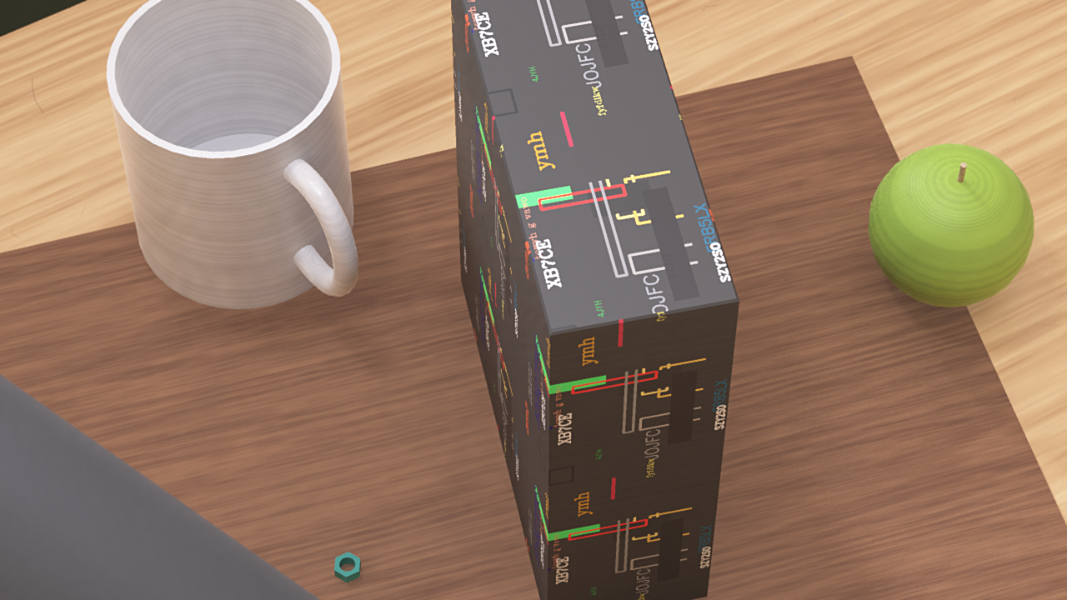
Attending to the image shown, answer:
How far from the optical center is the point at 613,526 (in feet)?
3.358

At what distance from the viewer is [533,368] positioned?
970 mm

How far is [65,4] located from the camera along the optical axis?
1517 millimetres

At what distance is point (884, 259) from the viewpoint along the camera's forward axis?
1138 mm

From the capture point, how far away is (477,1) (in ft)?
3.243

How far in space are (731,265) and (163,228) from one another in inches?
9.27

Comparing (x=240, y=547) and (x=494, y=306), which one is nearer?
(x=240, y=547)

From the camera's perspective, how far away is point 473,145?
1031mm

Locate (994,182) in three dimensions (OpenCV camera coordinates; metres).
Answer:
(0.184, -0.047, 1.124)

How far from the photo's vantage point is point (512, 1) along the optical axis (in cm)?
98.8

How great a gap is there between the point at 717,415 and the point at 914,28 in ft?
1.098

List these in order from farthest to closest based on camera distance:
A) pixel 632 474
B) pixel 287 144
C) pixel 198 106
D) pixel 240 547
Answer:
pixel 198 106 → pixel 287 144 → pixel 632 474 → pixel 240 547

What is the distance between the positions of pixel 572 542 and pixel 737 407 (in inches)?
5.33

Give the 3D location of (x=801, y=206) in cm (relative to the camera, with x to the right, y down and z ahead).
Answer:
(11.3, -4.0, 119.1)

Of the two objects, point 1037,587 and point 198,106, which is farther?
point 198,106

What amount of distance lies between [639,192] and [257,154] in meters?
0.198

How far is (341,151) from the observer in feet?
3.707
